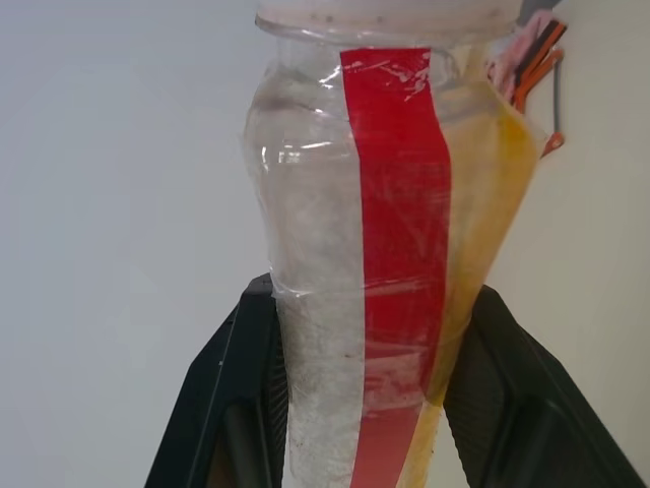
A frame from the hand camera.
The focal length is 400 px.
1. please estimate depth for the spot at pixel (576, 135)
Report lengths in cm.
42cm
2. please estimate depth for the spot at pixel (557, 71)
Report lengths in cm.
52cm
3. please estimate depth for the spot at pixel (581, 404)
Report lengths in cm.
6cm
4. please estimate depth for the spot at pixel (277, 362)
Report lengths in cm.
7cm
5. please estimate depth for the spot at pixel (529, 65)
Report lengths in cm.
58cm
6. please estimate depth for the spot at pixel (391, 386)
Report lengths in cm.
8cm
